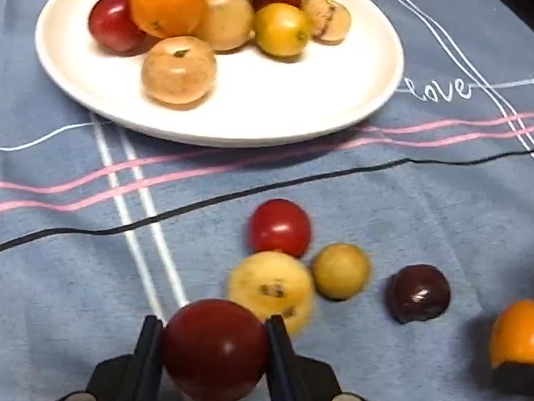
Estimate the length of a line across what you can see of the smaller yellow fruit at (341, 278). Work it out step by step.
Actual size ≈ 2.7 cm
Edges: (341, 243), (341, 300)
Apparent size = 300 - 243 = 57 px
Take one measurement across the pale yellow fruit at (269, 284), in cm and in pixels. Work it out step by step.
Actual size ≈ 3.7 cm
Edges: (235, 267), (314, 308)
Apparent size = sqrt((314 - 235)^2 + (308 - 267)^2) = 89 px
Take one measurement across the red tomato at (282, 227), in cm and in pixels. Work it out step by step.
Actual size ≈ 2.9 cm
Edges: (249, 221), (310, 232)
Apparent size = sqrt((310 - 249)^2 + (232 - 221)^2) = 62 px
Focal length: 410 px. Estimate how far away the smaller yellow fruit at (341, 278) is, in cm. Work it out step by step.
Distance from the camera = focal length * actual size / apparent size = 410 * 2.7 / 57 = 19.4 cm
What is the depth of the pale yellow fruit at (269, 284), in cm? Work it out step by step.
Distance from the camera = focal length * actual size / apparent size = 410 * 3.7 / 89 = 17.0 cm
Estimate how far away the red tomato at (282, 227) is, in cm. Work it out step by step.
Distance from the camera = focal length * actual size / apparent size = 410 * 2.9 / 62 = 19.2 cm
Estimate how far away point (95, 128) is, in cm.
22.6
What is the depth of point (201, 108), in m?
0.238
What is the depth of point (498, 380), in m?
0.136
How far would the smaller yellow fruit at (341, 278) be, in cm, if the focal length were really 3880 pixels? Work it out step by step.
Distance from the camera = focal length * actual size / apparent size = 3880 * 2.7 / 57 = 183.8 cm
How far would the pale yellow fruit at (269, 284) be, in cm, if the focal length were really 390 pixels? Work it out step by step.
Distance from the camera = focal length * actual size / apparent size = 390 * 3.7 / 89 = 16.2 cm
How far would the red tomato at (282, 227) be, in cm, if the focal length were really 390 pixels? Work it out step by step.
Distance from the camera = focal length * actual size / apparent size = 390 * 2.9 / 62 = 18.2 cm
